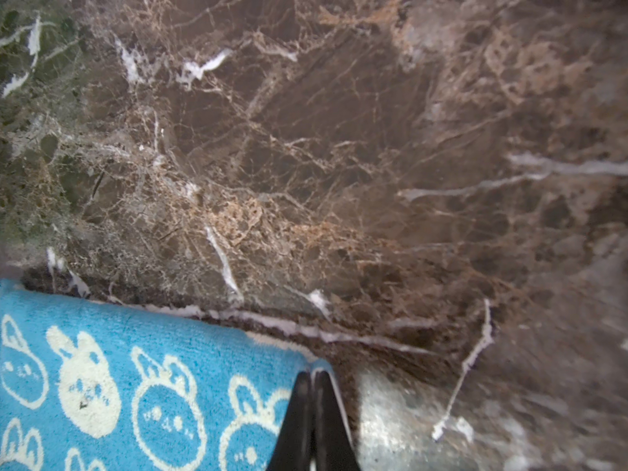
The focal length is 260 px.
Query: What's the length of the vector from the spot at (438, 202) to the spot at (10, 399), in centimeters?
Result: 29
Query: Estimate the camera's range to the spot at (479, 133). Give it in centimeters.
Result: 10
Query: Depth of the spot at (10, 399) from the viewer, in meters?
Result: 0.18
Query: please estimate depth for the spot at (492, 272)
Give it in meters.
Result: 0.10
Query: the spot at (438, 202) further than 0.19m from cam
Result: nope
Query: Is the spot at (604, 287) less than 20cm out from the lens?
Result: yep
